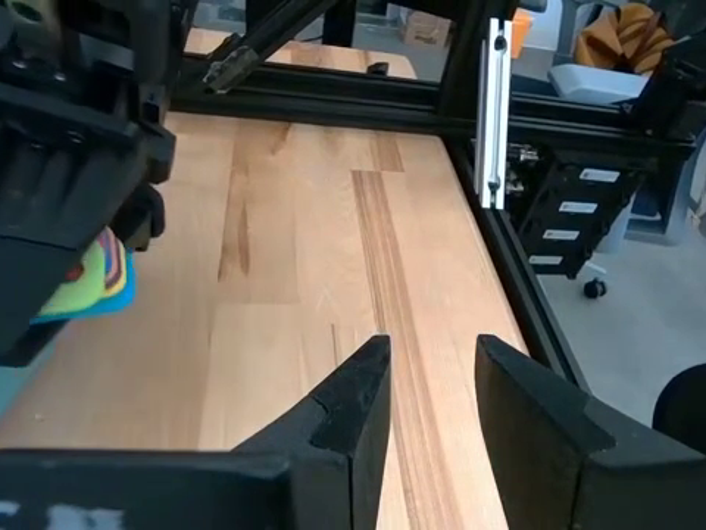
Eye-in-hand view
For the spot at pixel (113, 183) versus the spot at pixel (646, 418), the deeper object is the spot at pixel (646, 418).
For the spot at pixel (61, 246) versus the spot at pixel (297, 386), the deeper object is the spot at pixel (297, 386).
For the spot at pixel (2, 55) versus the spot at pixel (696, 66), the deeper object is the spot at pixel (696, 66).
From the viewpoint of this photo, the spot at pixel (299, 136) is 0.42 m away.
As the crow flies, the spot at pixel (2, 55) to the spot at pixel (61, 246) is 0.06 m.
